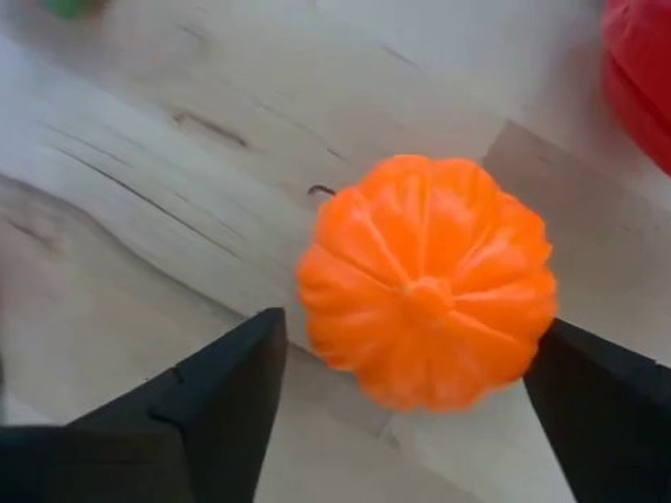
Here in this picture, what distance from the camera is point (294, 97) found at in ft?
0.37

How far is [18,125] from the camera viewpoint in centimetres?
12.5

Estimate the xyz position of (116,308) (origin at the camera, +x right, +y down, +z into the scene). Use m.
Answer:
(-0.059, 0.015, 0.127)

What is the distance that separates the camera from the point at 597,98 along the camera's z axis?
0.10 meters

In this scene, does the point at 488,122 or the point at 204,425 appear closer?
the point at 204,425

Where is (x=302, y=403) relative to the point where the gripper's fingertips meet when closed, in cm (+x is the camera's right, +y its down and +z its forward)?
(-2.7, 2.2, 1.4)

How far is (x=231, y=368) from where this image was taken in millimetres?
74

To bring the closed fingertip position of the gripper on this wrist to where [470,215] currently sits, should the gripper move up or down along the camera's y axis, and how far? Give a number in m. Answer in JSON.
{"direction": "up", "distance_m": 0.024}

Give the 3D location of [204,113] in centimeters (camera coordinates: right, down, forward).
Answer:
(-3.3, -3.5, 11.7)

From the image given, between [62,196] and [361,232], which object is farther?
[62,196]

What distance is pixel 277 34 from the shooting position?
0.11m

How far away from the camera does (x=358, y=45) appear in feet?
0.36

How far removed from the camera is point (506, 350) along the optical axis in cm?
7.8

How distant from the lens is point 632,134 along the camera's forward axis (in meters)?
0.09

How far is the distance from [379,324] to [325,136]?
5.4 centimetres

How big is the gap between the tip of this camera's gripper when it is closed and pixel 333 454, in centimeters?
4.4

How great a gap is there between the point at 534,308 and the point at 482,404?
47 millimetres

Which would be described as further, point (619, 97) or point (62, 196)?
point (62, 196)

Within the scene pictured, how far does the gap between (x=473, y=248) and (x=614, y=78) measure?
44 millimetres

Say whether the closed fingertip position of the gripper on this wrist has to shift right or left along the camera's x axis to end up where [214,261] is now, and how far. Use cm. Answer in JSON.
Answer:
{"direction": "left", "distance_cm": 5.0}

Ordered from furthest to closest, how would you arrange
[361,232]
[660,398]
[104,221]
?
[104,221], [361,232], [660,398]

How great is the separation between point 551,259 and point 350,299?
5.7 cm

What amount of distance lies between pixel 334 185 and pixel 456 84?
0.124 feet

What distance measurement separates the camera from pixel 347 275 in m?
0.08

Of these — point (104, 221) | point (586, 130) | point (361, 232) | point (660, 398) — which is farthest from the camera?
point (104, 221)

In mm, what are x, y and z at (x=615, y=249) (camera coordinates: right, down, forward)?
(68, -1, 105)

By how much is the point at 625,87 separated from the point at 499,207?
0.03 metres
